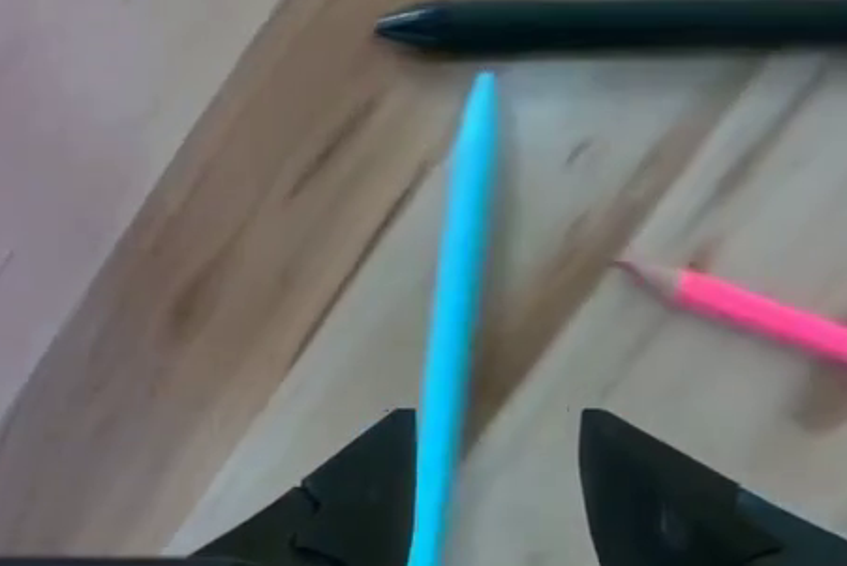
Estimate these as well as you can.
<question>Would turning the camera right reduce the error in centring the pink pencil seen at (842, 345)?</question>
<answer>yes</answer>
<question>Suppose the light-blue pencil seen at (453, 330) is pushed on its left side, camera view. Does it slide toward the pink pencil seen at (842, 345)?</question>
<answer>yes</answer>
